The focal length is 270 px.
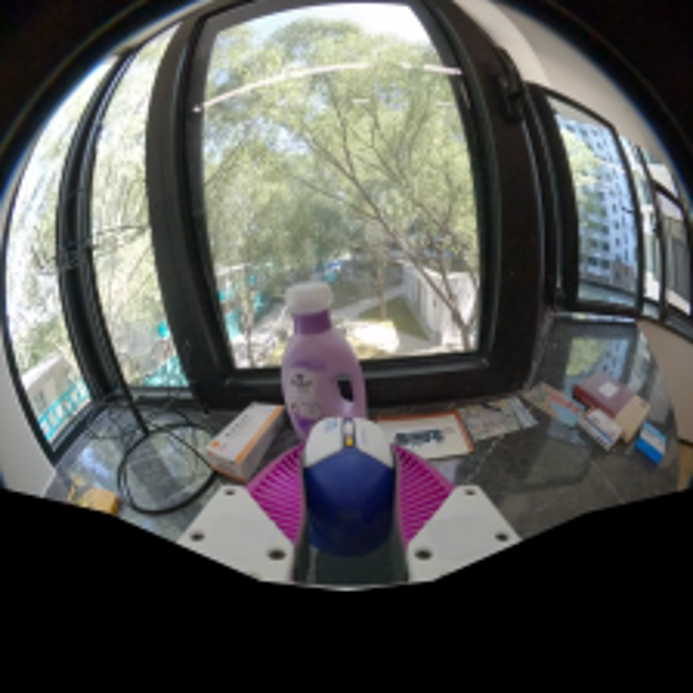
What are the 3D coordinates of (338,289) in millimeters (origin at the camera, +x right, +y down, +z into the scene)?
(-15, -105, 498)

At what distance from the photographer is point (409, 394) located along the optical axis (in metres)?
0.512

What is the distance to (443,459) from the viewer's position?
38.4 centimetres

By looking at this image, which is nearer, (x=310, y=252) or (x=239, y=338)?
(x=310, y=252)

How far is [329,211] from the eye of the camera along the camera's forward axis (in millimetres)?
440

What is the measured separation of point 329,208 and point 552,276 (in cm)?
101.4

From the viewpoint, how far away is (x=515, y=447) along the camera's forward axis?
368 mm

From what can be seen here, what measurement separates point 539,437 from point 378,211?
19.61 inches

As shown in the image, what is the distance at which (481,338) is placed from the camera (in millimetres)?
499

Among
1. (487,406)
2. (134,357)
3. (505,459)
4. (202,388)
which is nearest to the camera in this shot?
(505,459)

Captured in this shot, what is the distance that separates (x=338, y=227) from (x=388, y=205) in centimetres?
9.7

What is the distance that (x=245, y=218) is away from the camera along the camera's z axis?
44.5 cm

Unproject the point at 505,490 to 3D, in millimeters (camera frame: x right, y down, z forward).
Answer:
(228, 208, 296)

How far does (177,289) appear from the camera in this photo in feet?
1.423

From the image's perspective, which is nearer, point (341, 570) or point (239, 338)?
point (341, 570)

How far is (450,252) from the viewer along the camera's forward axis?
1.507ft

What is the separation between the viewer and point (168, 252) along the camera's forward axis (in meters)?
0.401

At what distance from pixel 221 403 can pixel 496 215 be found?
0.656 m

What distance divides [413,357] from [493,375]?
173 millimetres

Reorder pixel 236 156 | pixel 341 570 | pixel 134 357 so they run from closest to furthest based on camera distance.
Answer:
pixel 341 570, pixel 236 156, pixel 134 357

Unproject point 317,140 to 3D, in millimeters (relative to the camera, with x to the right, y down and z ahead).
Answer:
(-54, -368, 381)

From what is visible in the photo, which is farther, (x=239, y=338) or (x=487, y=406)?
(x=239, y=338)

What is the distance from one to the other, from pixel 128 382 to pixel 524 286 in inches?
41.17
